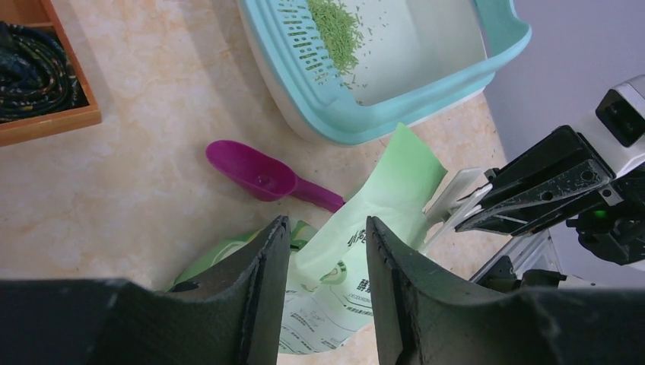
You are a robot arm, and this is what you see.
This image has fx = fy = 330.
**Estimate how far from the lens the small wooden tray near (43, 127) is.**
310 millimeters

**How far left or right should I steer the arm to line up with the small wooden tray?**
left by 272 millimeters

